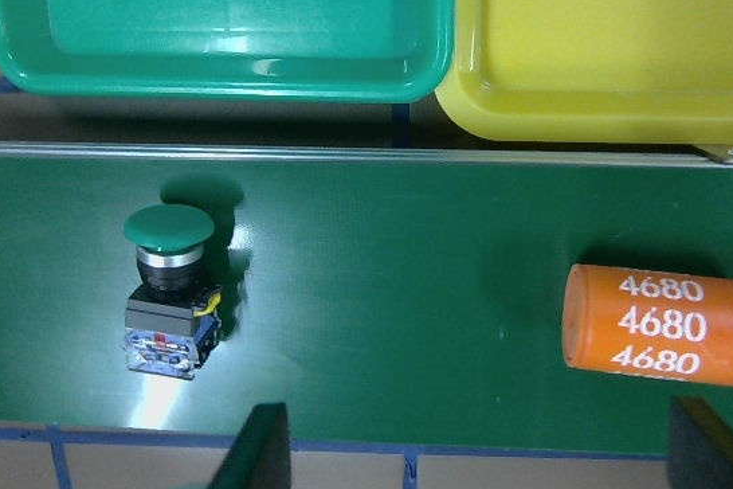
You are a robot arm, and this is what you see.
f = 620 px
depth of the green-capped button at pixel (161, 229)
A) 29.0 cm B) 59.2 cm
A
